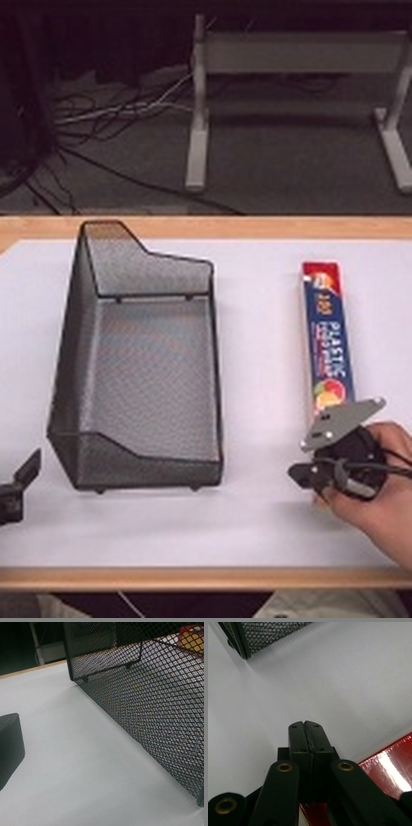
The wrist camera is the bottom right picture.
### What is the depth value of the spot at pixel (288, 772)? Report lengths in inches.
In camera coordinates, the spot at pixel (288, 772) has a depth of 2.6in.

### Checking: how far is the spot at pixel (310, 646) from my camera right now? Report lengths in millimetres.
The distance between the lens and the spot at pixel (310, 646) is 175mm.

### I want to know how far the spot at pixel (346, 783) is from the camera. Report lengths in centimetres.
Seen from the camera, the spot at pixel (346, 783) lies at a depth of 6.4cm.

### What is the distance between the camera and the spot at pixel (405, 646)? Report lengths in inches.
The spot at pixel (405, 646) sits 7.3in from the camera.

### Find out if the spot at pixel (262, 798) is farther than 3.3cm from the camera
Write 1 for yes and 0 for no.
1

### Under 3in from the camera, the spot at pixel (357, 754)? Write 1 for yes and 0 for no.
0

